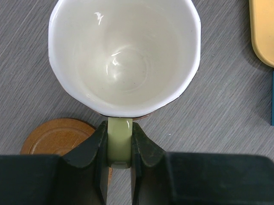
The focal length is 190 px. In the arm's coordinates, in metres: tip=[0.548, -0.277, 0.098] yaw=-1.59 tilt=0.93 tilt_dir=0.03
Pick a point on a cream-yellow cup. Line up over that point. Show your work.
Cream-yellow cup: at (124, 55)
Where the gripper would land: (118, 125)
Gap right in the image ≈ 0.005 m
Gap up in the image ≈ 0.055 m
Image right, in the arm's axes = (cos(yaw), sin(yaw)) = (cos(-1.59), sin(-1.59)) = (-0.019, -1.000)
Image up, in the arm's axes = (-sin(yaw), cos(yaw)) = (1.000, -0.019)
Move = gap right × image right + gap up × image up = 0.005 × (-0.019, -1.000) + 0.055 × (1.000, -0.019) = (0.055, -0.006) m
New position = tip + move = (0.548, -0.277) + (0.055, -0.006) = (0.603, -0.283) m
Length of the move = √(0.055² + (-0.006)²) = 0.055 m
Lined up before the move (within 0.02 m)? 0.055 ≥ 0.02, so no
